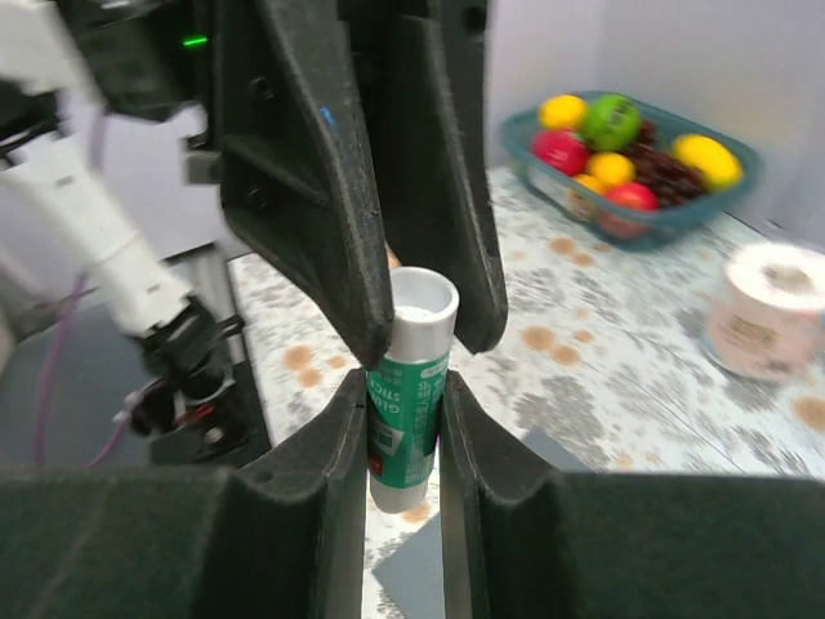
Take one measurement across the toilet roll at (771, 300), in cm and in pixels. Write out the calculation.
Real span: about 14.2 cm
Edge pixels: (756, 378), (783, 243)
Span in pixels = sqrt((783 - 756)^2 + (378 - 243)^2) = 138 px
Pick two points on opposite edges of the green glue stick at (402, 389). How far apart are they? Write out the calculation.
Real span: about 1.8 cm
Edge pixels: (367, 384), (441, 396)
Span in pixels = sqrt((441 - 367)^2 + (396 - 384)^2) = 75 px
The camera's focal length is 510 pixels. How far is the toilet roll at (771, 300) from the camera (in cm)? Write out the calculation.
Depth = focal length * real span / span in pixels = 510 * 14.2 / 138 = 52.5 cm
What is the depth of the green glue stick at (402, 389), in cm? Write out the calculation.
Depth = focal length * real span / span in pixels = 510 * 1.8 / 75 = 12.2 cm
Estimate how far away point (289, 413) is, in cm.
58.8
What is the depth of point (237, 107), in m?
0.129
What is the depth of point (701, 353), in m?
0.559
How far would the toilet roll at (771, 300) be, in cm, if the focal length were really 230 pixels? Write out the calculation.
Depth = focal length * real span / span in pixels = 230 * 14.2 / 138 = 23.7 cm
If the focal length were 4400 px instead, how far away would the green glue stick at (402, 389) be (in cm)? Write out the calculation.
Depth = focal length * real span / span in pixels = 4400 * 1.8 / 75 = 105.6 cm
